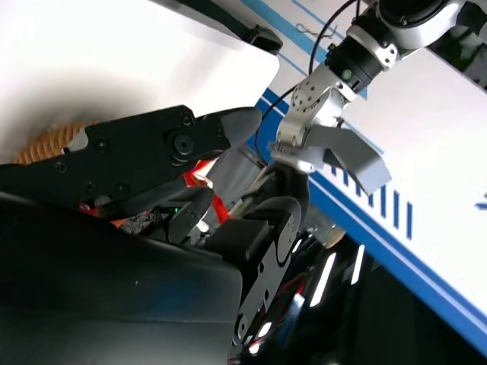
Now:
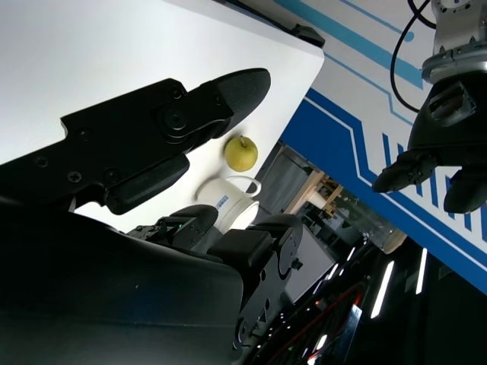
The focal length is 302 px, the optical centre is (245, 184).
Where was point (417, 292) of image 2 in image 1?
[352, 282]
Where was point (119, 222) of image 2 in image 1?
hidden
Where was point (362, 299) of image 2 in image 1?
[304, 289]
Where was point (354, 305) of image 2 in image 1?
[297, 294]
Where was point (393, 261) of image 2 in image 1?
[334, 254]
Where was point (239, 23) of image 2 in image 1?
[200, 32]
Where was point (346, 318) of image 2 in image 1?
[289, 306]
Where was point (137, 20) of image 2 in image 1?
[97, 26]
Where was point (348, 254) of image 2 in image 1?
[295, 246]
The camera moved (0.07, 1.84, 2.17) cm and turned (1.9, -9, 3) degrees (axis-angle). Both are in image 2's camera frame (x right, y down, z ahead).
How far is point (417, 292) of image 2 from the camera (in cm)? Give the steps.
Match in image 1: (352, 282)
Lens distortion: small
Corrected for the turn = (352, 282) rotated by (-1.9, 9, -3) degrees = (417, 293)
Disparity in y = 293 - 292 = 1 px, too small to triangulate
Estimated depth ≈ 327.4 cm
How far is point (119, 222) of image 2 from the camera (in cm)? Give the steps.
Match in image 1: hidden, so can't triangulate
Estimated depth ≈ 48.2 cm
